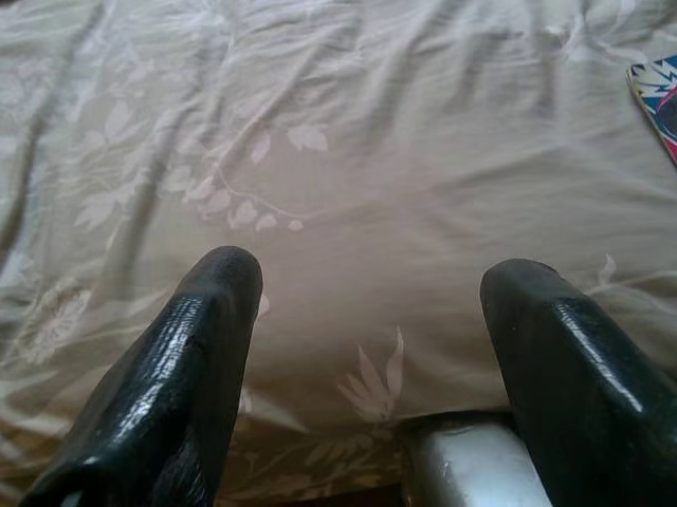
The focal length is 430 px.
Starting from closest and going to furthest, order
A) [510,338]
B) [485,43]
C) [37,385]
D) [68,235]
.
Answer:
[510,338] → [37,385] → [68,235] → [485,43]

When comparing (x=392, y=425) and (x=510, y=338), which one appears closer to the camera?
(x=510, y=338)

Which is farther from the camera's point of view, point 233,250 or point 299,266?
point 299,266

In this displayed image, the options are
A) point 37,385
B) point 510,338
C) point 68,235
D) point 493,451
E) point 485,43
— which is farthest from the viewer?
point 485,43

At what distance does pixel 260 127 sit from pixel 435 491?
11.56 inches

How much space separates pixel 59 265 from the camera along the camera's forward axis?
1.023 ft

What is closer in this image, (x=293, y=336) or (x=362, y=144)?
(x=293, y=336)

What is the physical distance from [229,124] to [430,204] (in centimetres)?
19.0

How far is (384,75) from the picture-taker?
36.9 centimetres

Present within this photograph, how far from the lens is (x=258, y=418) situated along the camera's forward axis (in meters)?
0.261

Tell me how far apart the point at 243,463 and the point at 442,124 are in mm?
296

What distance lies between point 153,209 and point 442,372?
0.791ft

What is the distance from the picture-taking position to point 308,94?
1.217ft

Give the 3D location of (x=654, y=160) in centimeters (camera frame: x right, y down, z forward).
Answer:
(21.6, -6.3, 28.6)

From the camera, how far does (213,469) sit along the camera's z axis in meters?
0.071

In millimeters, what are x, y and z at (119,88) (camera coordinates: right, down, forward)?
(-215, -162, 416)

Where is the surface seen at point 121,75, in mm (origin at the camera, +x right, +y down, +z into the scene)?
(-219, -179, 427)

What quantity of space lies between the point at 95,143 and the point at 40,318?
167 millimetres

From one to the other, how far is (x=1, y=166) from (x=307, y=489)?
38.7 cm

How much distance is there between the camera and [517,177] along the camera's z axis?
295mm

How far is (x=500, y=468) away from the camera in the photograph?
23.3 centimetres

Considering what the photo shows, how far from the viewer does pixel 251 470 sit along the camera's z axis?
0.318m

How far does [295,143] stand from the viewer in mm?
343
